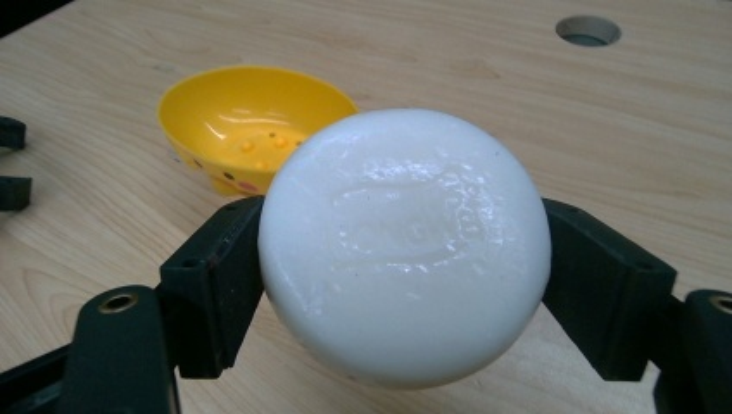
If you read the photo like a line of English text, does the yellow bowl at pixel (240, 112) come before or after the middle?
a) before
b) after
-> a)
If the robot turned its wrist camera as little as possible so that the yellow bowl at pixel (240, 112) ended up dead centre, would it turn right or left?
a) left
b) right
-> a)
